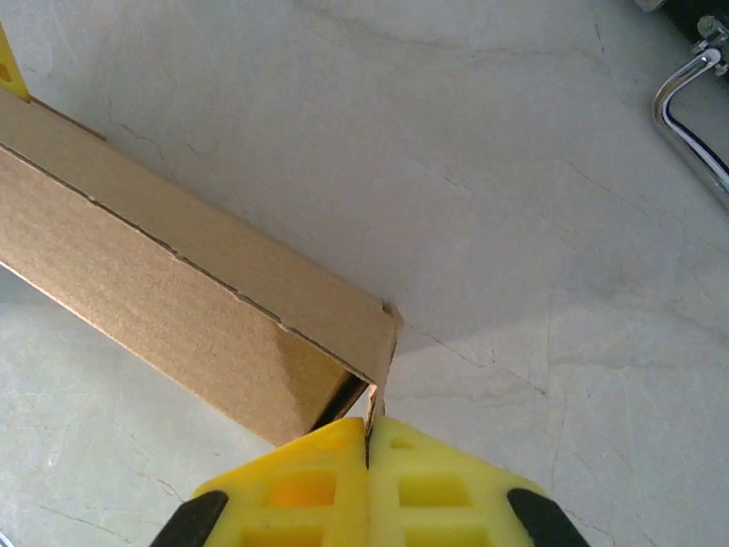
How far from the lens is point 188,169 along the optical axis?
0.858ft

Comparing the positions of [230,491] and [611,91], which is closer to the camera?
[230,491]

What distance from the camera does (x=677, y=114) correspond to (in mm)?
237

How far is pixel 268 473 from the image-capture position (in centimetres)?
7.0

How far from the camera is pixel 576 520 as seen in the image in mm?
239

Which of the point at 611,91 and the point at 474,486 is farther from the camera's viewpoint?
the point at 611,91

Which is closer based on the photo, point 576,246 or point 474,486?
point 474,486

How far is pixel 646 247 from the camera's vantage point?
23.9 cm

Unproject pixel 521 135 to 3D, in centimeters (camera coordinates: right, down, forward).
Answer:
(9.0, -7.7, 24.6)

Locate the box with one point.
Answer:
(193, 291)

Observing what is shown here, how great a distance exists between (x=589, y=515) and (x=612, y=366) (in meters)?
0.081

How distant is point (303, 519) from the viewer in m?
0.061

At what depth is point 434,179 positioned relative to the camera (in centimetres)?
25.0

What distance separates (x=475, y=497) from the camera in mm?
64

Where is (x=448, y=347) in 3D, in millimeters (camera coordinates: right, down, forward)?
(49, 40, 247)

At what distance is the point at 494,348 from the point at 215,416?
163 millimetres

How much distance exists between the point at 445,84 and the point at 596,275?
0.134m

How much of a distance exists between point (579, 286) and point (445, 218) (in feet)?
0.266
